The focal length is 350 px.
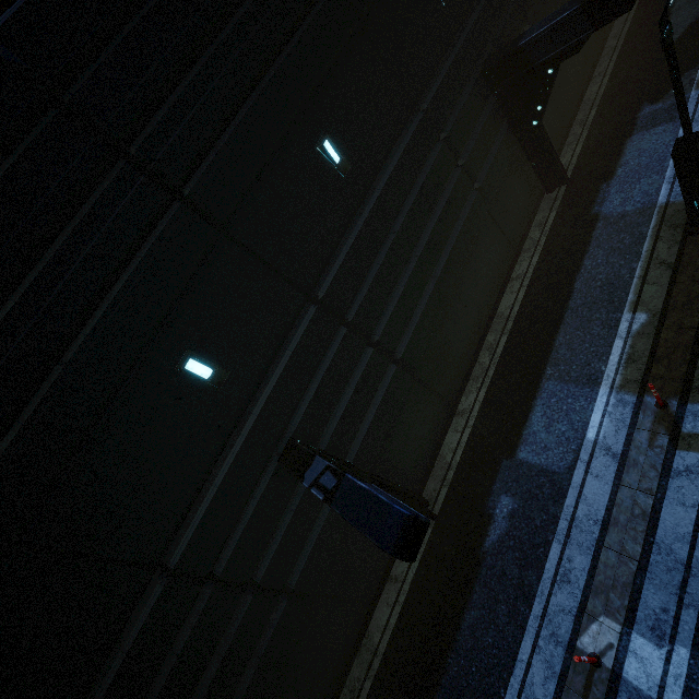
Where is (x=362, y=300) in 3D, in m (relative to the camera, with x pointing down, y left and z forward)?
(-1.17, -0.30, 8.40)

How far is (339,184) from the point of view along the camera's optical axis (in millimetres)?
8047

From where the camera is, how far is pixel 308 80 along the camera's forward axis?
7211mm

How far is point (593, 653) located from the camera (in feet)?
20.4

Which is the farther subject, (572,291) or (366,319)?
(572,291)

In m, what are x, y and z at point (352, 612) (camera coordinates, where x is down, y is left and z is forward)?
(6.93, -0.07, 9.22)

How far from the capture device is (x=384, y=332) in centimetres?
888

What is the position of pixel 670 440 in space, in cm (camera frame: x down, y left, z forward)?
(181, -638, 695)

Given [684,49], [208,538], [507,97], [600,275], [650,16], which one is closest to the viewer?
[208,538]

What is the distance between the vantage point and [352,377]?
28.2 ft

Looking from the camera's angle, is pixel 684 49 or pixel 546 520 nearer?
pixel 546 520

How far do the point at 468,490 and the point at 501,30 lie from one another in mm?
13667

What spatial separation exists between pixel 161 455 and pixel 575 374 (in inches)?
377

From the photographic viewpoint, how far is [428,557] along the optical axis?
9.17m

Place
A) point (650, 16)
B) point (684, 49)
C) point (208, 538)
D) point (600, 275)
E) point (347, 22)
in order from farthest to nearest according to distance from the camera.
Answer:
point (650, 16), point (684, 49), point (600, 275), point (347, 22), point (208, 538)

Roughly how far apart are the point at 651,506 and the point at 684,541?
2.14ft

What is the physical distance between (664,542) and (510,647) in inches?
142

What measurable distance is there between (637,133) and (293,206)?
11.8 meters

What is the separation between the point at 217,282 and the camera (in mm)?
6688

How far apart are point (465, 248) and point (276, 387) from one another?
23.0 ft

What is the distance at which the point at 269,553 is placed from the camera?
7.55 meters

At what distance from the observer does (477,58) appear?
10133 mm

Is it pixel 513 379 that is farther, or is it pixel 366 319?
pixel 513 379
